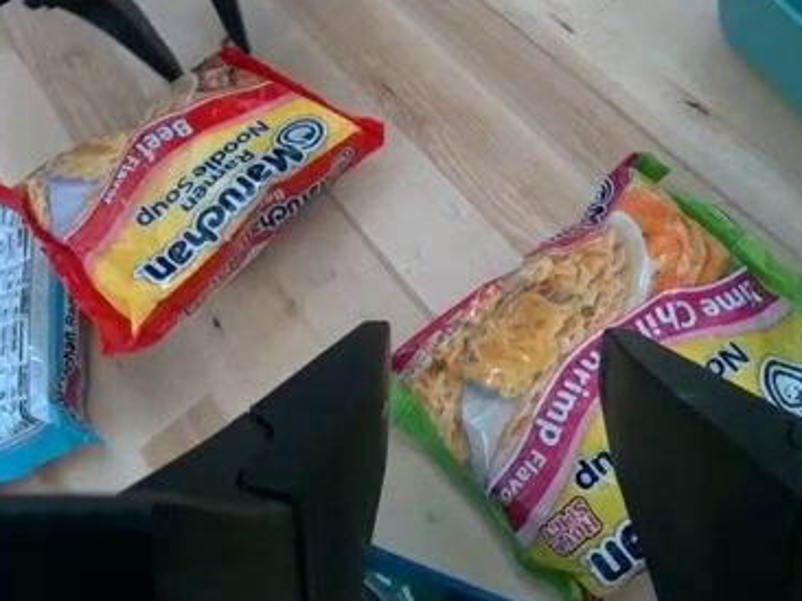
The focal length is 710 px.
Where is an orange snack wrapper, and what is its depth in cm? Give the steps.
Location: (156, 207)
Edge pixels: (58, 274), (307, 90)
Apparent size = √((307 - 58)² + (274 - 90)²) = 310 px
Real size ≈ 13.0 cm
Distance from the camera = focal length · real size / apparent size = 710 · 13.0 / 310 = 29.8 cm
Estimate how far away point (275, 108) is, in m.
0.32
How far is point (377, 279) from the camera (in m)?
0.31
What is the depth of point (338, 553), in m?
0.07
